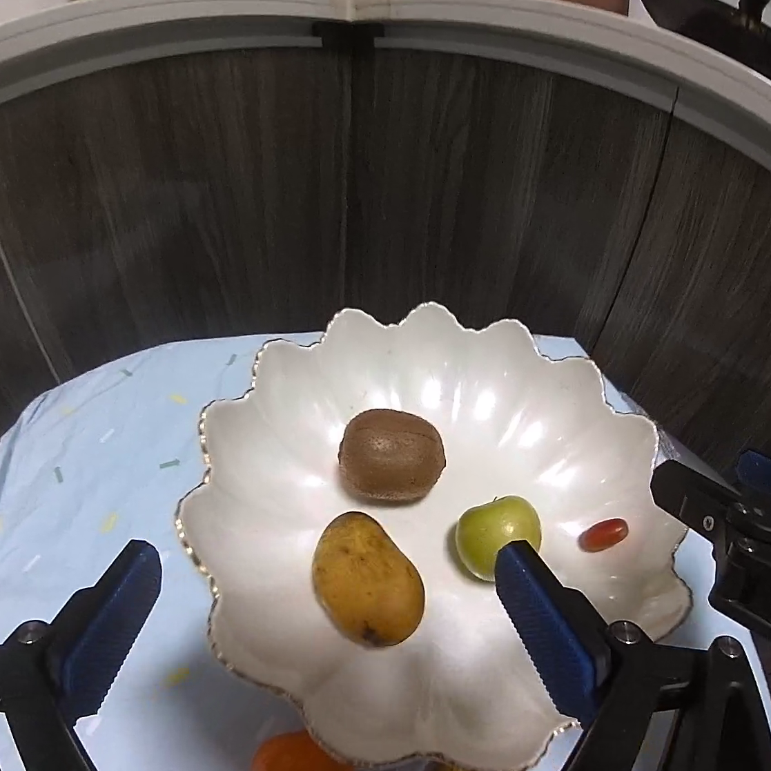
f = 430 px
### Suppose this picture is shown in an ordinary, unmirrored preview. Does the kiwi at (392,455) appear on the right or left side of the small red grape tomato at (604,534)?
left

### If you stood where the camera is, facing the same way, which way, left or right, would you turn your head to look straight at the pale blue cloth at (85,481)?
left

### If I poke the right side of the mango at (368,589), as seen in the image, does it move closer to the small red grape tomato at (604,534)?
no

